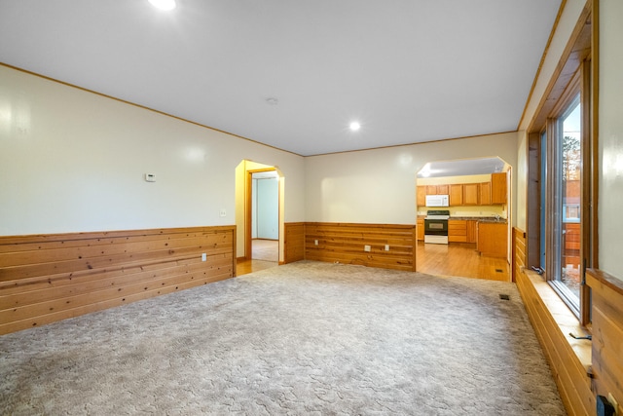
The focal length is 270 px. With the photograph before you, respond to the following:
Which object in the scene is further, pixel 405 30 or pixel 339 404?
pixel 405 30

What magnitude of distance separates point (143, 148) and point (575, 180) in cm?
441

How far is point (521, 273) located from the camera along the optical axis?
3410 mm

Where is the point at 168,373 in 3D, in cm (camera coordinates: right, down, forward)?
(-97, 113, 184)

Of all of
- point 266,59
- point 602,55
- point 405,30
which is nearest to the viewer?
point 602,55

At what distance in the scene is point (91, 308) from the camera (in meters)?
2.95

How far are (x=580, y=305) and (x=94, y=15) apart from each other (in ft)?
11.7

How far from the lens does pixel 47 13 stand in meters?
1.79

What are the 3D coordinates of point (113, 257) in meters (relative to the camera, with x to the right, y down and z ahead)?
(-2.29, 0.57, 3.12)

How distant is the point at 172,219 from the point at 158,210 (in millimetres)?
240

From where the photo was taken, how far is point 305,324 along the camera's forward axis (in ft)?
8.65

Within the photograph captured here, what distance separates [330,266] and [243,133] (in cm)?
304

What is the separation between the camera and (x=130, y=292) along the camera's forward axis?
327 cm

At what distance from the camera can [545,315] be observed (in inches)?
80.0

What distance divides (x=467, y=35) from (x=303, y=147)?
151 inches

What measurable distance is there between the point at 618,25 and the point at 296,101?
8.75 ft

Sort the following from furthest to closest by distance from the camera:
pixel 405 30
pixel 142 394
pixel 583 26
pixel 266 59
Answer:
1. pixel 266 59
2. pixel 405 30
3. pixel 142 394
4. pixel 583 26

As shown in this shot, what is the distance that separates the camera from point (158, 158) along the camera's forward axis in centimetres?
360

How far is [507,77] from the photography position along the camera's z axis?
8.59 ft

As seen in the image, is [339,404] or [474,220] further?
[474,220]

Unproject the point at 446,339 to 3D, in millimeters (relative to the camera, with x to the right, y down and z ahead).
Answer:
(1173, 1144, 2346)

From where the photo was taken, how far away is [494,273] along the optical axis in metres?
4.88

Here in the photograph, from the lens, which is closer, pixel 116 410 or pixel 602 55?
pixel 602 55
